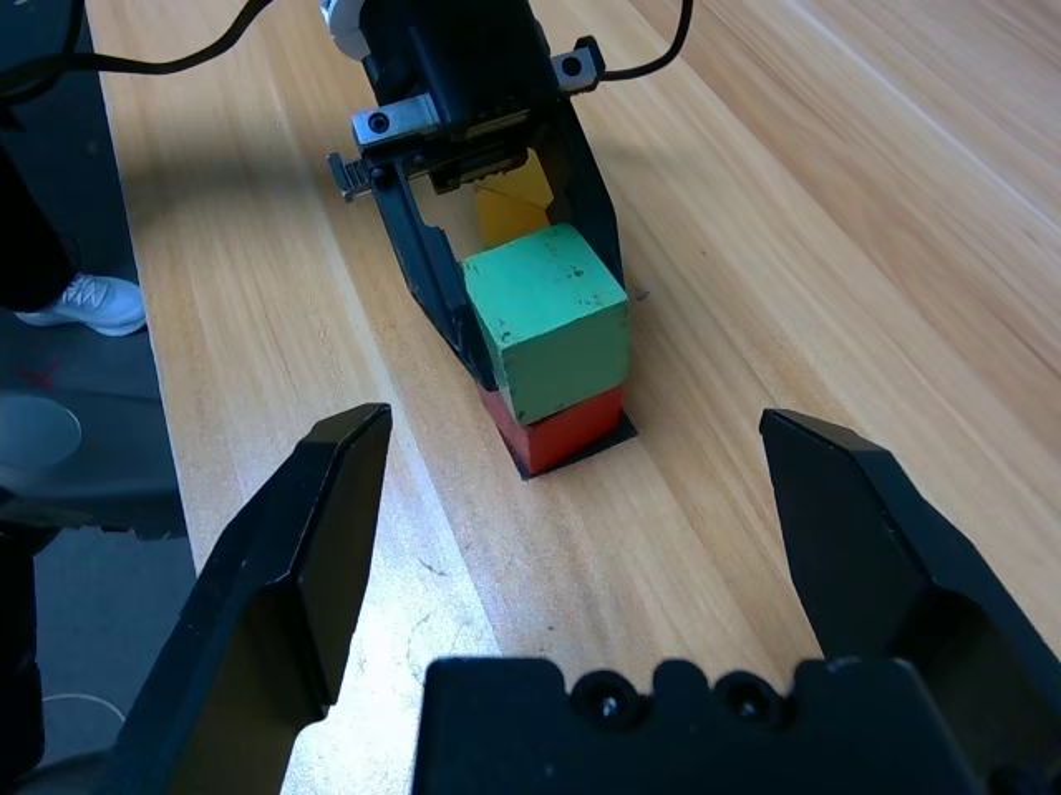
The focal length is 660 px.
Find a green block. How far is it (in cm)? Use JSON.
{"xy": [549, 323], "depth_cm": 18.6}
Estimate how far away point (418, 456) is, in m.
0.252
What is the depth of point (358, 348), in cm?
27.8
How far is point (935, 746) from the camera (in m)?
0.056
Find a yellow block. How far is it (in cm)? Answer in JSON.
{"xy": [514, 206], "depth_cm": 27.2}
